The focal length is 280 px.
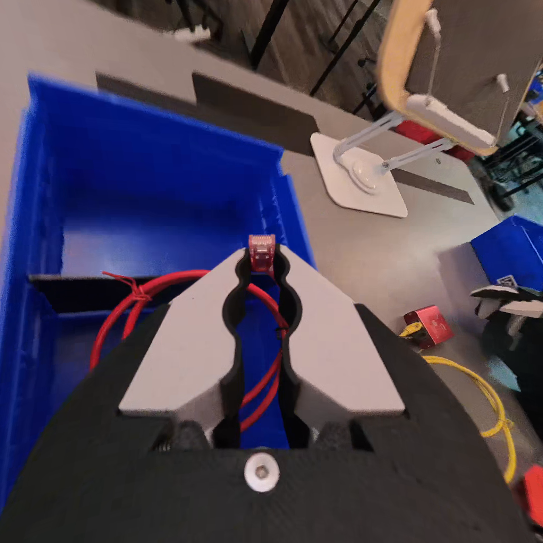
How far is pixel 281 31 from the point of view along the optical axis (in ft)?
7.880

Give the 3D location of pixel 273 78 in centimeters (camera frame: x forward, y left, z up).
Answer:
(200.5, -1.0, 135.4)

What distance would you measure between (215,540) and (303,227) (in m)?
0.245

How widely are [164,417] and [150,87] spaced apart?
457 millimetres

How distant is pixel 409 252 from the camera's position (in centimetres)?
55.0

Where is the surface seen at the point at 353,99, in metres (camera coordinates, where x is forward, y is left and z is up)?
(2.575, -0.733, 1.539)

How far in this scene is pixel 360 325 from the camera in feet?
0.283

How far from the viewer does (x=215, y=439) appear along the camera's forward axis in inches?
8.20

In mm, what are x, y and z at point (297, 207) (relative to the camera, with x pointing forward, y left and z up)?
(276, -25, 62)

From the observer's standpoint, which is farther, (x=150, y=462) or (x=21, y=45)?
(x=21, y=45)

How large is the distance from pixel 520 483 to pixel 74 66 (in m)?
2.250

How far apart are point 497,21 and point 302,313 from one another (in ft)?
1.840

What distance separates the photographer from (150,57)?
41.2 centimetres

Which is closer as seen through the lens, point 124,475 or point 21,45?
point 124,475

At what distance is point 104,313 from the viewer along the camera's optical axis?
241 millimetres

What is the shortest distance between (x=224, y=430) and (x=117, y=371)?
179 mm

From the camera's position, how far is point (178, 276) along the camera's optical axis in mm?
196

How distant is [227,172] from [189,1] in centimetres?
230.9

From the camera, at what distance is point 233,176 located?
0.313 m

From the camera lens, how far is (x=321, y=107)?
0.618 metres
